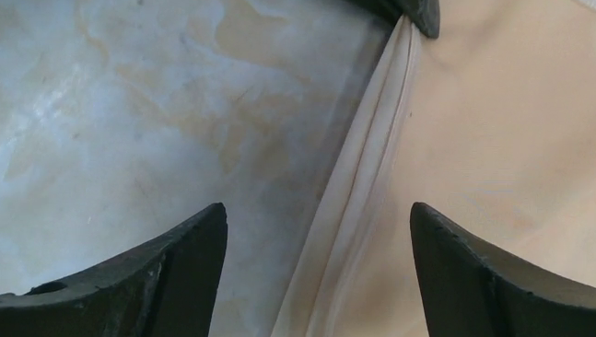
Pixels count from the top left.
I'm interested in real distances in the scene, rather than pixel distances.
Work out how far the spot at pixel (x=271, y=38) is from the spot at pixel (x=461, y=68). 3.8 inches.
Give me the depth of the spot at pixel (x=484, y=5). 7.9 inches.
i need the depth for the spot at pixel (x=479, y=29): 7.9 inches.
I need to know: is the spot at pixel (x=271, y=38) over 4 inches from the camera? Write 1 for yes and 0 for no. 1
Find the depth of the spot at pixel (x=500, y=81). 7.9 inches.
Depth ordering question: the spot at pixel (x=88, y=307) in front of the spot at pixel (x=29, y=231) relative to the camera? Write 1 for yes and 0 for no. 1
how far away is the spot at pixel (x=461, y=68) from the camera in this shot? 7.7 inches.
